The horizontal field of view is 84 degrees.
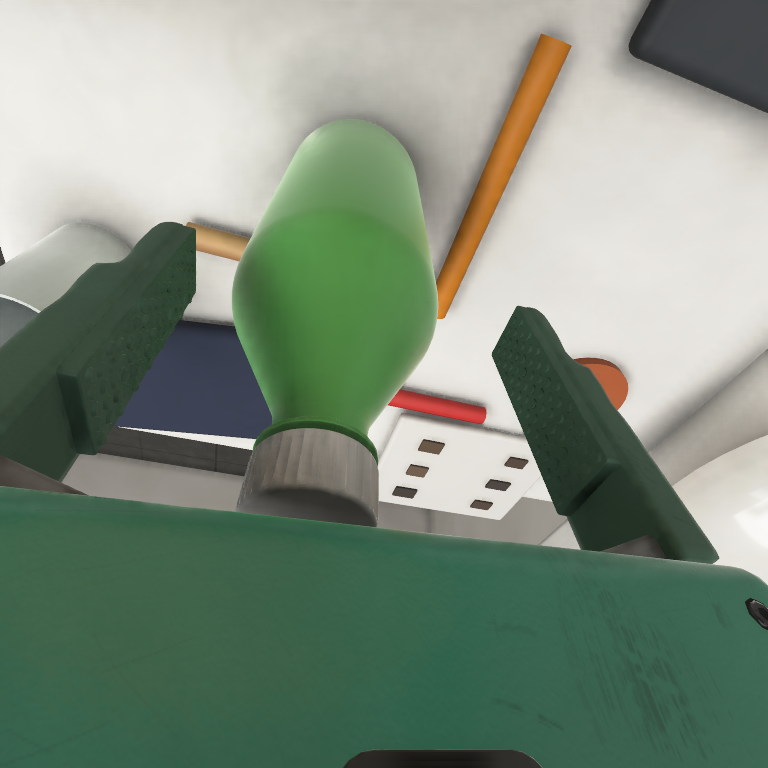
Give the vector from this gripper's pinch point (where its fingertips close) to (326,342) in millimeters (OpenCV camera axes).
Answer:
(-8, 17, -28)

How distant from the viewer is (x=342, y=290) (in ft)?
0.399

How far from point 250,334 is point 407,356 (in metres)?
0.049

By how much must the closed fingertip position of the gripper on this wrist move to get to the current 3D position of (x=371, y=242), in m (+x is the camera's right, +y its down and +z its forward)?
(0.004, -0.015, -0.013)

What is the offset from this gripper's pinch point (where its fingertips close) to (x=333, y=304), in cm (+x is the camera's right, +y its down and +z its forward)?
(-0.7, 0.6, -2.4)

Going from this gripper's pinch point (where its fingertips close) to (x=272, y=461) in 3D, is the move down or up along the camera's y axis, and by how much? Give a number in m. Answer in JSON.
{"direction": "down", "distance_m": 0.045}

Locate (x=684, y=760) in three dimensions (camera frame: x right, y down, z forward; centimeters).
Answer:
(2.8, 3.5, 4.0)

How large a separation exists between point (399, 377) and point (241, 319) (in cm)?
5.4

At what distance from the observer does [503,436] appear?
0.402m

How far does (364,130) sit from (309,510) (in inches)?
7.71

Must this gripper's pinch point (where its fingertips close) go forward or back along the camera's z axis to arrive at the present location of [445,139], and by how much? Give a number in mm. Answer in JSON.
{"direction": "forward", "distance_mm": 96}

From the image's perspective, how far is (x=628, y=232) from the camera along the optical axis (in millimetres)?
276

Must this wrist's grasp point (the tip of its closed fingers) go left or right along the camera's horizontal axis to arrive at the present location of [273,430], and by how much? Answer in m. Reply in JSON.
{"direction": "left", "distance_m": 0.018}

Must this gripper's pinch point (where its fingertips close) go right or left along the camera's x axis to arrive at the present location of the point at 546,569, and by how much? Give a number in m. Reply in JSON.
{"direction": "right", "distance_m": 0.027}

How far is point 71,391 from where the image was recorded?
0.244 ft

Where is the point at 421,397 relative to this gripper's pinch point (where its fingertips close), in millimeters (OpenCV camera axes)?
(40, 40, 221)

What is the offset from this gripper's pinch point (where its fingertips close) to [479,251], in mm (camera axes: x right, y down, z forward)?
(71, -60, 141)

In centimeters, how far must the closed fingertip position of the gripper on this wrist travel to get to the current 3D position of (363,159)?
7.3

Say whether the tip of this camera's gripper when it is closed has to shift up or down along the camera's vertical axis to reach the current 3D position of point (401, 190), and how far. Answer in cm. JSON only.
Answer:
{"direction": "up", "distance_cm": 5.0}

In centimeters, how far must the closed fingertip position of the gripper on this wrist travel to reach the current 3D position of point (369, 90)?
14.9
